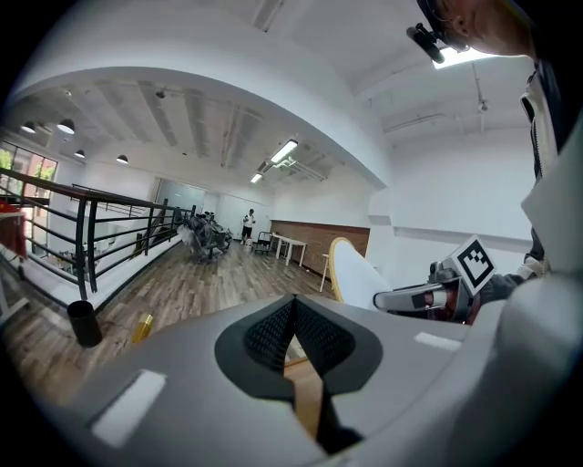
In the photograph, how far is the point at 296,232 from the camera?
190.90 inches

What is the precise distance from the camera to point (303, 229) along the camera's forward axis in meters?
4.50

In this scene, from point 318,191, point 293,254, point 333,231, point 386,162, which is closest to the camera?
point 386,162

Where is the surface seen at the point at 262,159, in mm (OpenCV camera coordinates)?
(-1094, -2492, 4469)

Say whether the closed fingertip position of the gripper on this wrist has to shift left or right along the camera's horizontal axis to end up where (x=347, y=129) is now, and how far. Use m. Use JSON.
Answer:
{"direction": "right", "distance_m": 0.681}

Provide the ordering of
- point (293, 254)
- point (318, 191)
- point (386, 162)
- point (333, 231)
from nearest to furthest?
point (386, 162) < point (333, 231) < point (318, 191) < point (293, 254)

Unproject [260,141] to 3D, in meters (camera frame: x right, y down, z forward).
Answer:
(-0.947, -2.537, 3.510)

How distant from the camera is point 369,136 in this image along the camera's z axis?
5.663 ft

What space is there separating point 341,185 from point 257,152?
9.546ft

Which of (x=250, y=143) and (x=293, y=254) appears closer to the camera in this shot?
(x=250, y=143)

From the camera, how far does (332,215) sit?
345.6cm

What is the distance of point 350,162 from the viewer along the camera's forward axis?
5.582ft

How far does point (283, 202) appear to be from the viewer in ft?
19.06

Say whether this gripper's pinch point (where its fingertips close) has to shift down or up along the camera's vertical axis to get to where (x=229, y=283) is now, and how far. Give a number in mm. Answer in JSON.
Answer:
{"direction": "down", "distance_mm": 828}

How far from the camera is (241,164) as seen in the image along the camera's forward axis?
17.111 ft

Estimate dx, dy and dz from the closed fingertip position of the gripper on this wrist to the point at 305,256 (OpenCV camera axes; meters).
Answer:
(0.355, 0.778, 4.079)

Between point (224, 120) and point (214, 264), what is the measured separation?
357.4cm

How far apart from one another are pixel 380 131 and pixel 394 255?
221.1 centimetres

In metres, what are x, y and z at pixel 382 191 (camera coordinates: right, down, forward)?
(1.558, -0.670, 2.145)

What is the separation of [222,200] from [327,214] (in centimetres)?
439.9

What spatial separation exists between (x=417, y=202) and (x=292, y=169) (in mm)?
3126

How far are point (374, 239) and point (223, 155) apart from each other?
18.054 ft

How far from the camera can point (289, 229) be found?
5.28m

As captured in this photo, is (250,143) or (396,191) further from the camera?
(250,143)

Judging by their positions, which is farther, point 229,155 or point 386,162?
point 229,155

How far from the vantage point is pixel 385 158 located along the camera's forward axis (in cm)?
199.7

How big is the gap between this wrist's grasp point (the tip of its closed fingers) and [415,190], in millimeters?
2673
